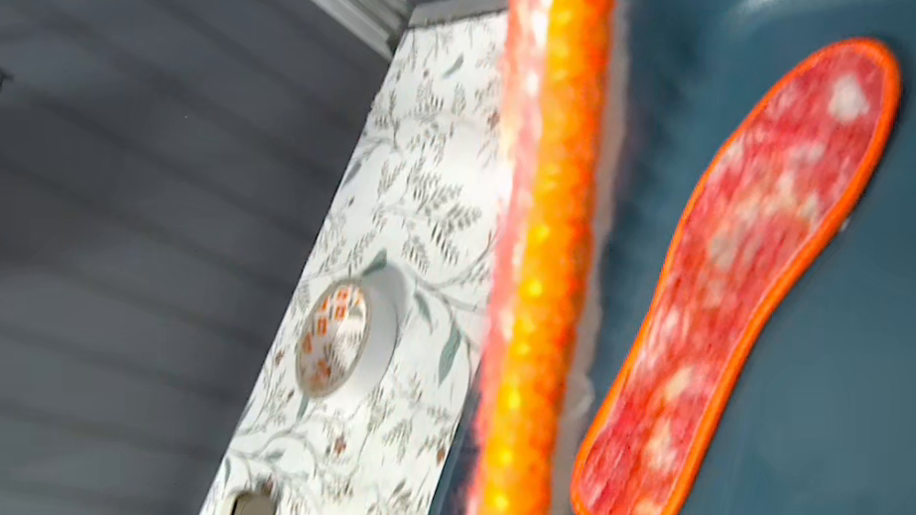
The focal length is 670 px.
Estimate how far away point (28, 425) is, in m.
0.558
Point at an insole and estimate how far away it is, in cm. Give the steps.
Position in the image: (786, 178)
Opposite edges: (668, 253), (772, 312)
Apparent size = sqrt((772 - 668)**2 + (312 - 253)**2) = 120 px
Actual size ~ 5.7 cm
Distance = focal length * actual size / apparent size = 670 * 5.7 / 120 = 31.8 cm
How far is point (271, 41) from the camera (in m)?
0.639
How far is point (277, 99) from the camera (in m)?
0.652
